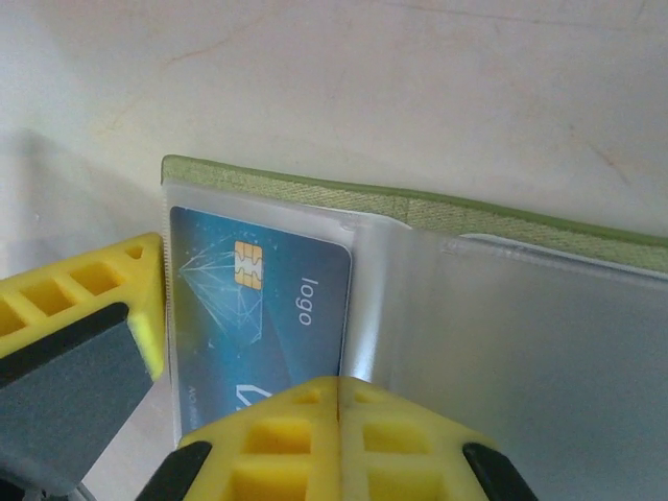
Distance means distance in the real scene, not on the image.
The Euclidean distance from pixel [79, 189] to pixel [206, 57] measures 92 mm.
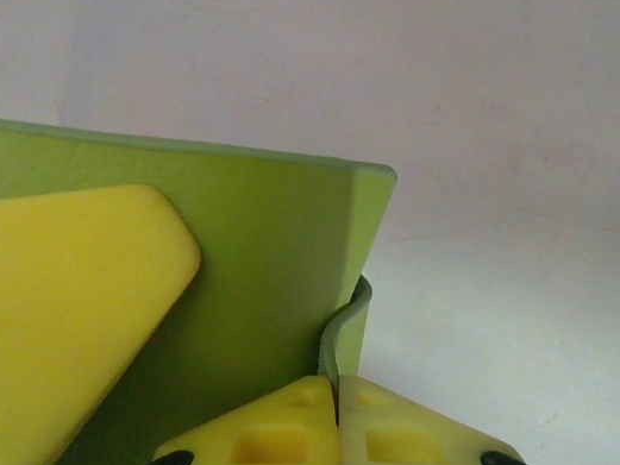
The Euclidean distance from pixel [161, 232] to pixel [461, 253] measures 134 mm.
